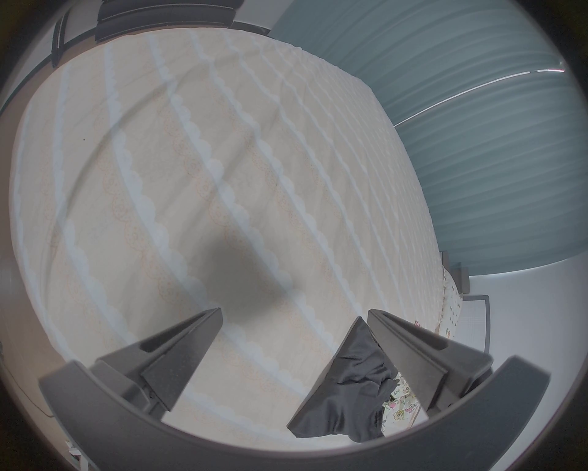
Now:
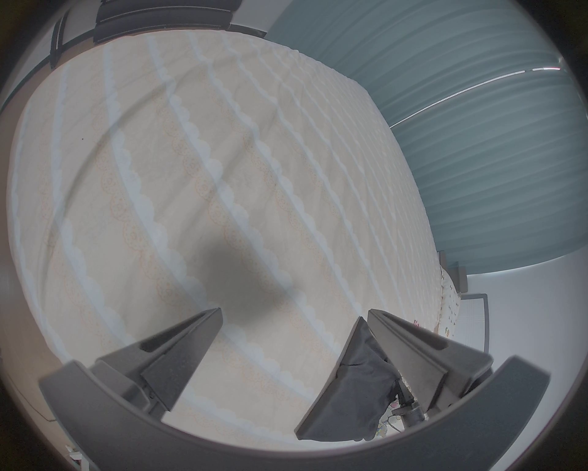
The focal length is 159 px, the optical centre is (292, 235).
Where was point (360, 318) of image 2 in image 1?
[359, 318]
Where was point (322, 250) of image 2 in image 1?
[322, 250]
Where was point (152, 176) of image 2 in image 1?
[154, 177]
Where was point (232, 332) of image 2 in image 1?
[232, 331]
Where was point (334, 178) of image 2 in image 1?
[336, 178]
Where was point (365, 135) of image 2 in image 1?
[369, 134]
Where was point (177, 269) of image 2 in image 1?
[178, 269]
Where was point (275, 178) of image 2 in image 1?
[276, 178]
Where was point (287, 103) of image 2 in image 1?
[289, 101]
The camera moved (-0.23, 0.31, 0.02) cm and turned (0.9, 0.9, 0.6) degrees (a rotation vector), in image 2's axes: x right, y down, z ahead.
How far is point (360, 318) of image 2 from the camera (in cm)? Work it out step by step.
Match in image 1: (359, 318)
Lens distortion: too large to triangulate
Depth ≈ 24.2 cm
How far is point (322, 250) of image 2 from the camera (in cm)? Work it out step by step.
Match in image 1: (322, 250)
Lens distortion: small
Corrected for the turn = (322, 250) rotated by (-0.9, -0.9, -0.6) degrees = (320, 252)
Shift in x = 320 - 322 = -2 px, too small to triangulate
Depth ≈ 21.8 cm
